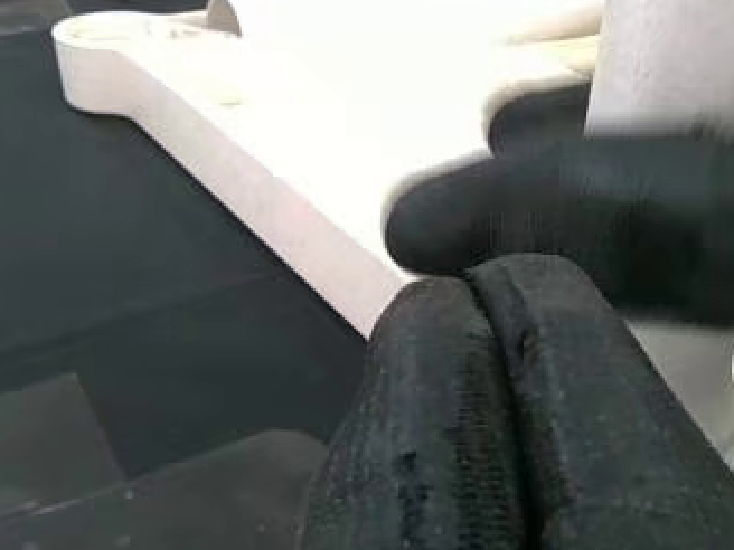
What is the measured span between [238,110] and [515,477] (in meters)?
0.313

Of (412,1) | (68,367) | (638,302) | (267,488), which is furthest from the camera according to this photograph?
(412,1)

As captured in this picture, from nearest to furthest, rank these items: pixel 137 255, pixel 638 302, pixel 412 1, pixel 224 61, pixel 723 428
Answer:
pixel 638 302 → pixel 723 428 → pixel 137 255 → pixel 224 61 → pixel 412 1

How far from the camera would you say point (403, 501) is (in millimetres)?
63

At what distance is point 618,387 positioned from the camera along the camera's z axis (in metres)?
0.069

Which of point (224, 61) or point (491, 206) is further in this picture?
point (224, 61)

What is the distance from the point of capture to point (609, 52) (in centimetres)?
15.0

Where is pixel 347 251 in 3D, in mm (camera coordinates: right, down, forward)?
(-6, -8, 279)

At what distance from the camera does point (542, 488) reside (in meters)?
0.064

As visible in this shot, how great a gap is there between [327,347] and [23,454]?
8.9cm

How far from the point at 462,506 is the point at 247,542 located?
0.166 m

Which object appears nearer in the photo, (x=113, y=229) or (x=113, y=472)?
(x=113, y=472)

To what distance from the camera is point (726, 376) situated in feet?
0.602

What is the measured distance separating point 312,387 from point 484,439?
198 mm

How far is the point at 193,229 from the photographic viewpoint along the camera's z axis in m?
0.336

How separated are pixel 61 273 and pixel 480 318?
25.5cm

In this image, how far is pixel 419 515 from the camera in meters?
0.061

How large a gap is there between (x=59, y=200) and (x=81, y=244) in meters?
0.035

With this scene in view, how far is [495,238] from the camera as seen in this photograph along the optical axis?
144 mm

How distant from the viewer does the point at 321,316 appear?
29.2cm

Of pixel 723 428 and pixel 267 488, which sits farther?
pixel 267 488

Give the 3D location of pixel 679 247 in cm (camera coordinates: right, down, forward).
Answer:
(4.5, -0.4, 12.8)

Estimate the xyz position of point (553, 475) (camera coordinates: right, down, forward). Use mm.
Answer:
(13, 14, 64)
